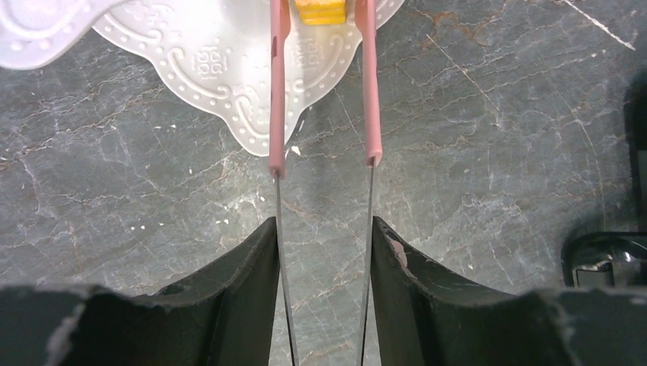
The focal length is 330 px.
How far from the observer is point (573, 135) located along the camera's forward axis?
234mm

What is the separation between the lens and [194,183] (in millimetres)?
232

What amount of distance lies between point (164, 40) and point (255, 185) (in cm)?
10.7

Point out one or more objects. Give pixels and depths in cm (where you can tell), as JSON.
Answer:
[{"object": "white scalloped stand", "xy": [206, 61], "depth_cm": 20.5}, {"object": "yellow toy cake", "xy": [320, 10]}]

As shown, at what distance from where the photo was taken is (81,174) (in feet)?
0.750

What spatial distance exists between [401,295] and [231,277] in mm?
43

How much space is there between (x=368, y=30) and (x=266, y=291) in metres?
0.119

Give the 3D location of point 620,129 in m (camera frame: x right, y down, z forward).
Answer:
(0.209, -0.039, 0.233)

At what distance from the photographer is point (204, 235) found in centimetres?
24.0

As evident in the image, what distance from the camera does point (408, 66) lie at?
221 mm

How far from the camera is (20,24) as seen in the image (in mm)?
82

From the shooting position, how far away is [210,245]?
242 mm

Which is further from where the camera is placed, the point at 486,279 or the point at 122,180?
the point at 486,279

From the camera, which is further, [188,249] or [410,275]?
[188,249]

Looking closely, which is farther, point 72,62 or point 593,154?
point 593,154

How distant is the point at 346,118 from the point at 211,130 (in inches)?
3.65

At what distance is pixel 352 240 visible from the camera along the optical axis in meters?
0.244

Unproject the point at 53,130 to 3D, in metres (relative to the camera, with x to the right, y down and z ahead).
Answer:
(-0.187, -0.037, 0.222)
